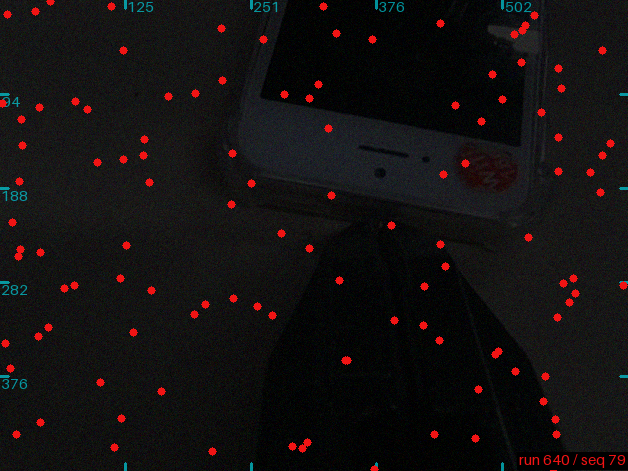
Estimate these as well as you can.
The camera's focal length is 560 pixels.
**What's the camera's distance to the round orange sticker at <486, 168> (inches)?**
4.1

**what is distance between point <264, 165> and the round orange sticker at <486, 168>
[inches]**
1.6

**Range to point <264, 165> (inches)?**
4.0

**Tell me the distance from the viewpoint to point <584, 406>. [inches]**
3.6

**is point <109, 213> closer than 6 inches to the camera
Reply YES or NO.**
YES

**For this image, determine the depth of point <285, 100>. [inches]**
4.2

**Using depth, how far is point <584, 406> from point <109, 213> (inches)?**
3.6

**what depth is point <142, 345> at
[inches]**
3.8

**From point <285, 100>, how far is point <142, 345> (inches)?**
2.1

